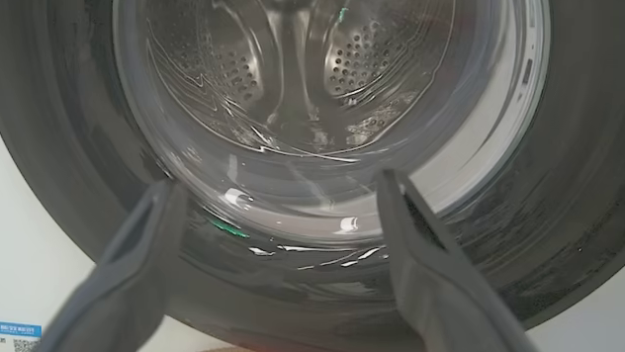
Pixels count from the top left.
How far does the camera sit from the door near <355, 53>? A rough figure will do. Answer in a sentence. That's 0.38 meters.
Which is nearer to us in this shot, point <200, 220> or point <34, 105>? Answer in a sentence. Point <34, 105> is nearer the lens.
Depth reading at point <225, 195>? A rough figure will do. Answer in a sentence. The depth is 0.41 meters.
